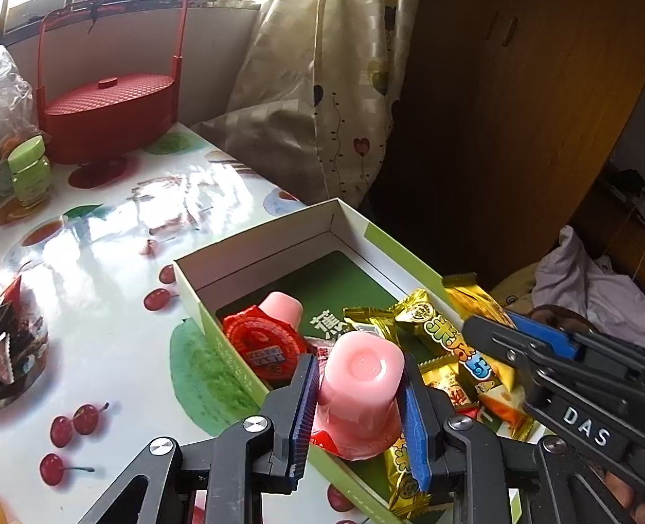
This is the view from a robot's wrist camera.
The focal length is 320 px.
Which one is closer up, the pink cup near (361,390) or the spot at pixel (407,164)? -> The pink cup near (361,390).
How far away does the spot at pixel (482,47) sit from the point where this was shot, in inches? -> 23.7 in.
From where the camera sits, does the spot at pixel (470,55) lie nearer than the spot at pixel (124,222)? -> No.
The spot at pixel (470,55) is how far from the pink cup near (361,390), in inches? -> 34.5 in.
Give me the depth of the spot at pixel (501,254). Use inches. -> 32.8 in.
Depth estimate for the spot at pixel (141,227), please. Use inches. -> 9.7 in.
If I'm looking through this camera, how far away is the spot at pixel (268,222), in inches? -> 8.9 in.
